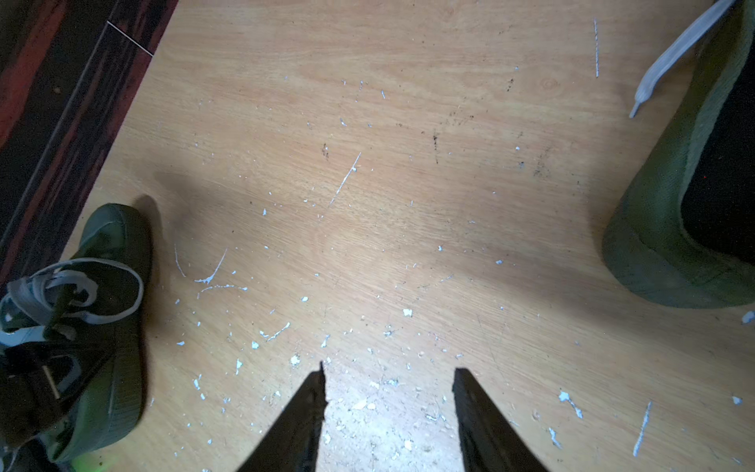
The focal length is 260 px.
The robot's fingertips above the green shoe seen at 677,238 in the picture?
no

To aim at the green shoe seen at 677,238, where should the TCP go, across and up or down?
5.9 inches to the right / 1.0 inches up

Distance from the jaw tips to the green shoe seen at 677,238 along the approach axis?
roughly 2.2 inches

